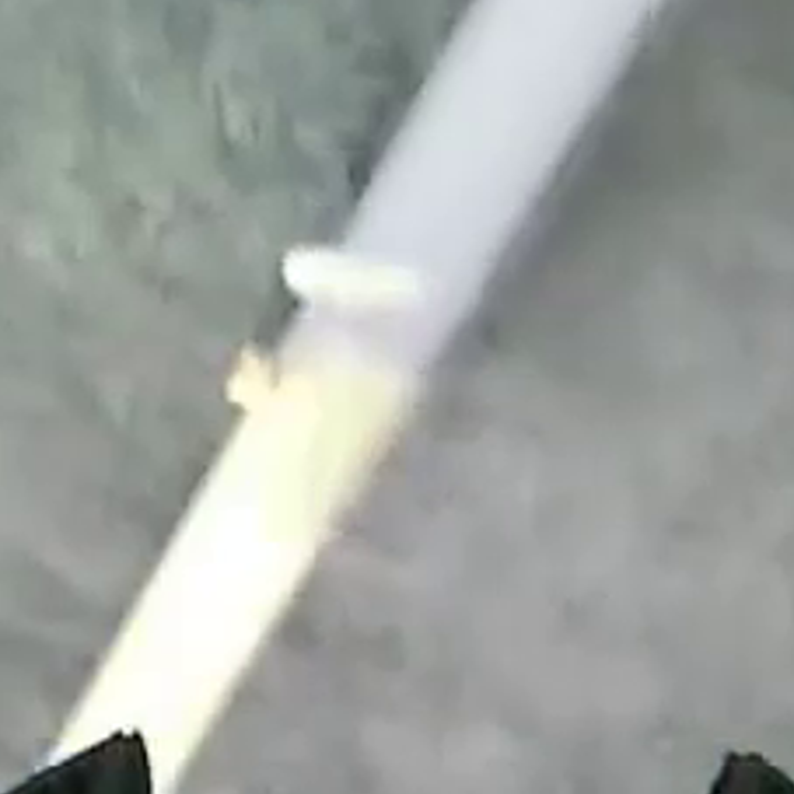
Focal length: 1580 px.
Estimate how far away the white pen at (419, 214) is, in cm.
14.4
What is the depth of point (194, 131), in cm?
13.6
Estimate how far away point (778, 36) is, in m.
0.130
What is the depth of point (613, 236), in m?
0.139
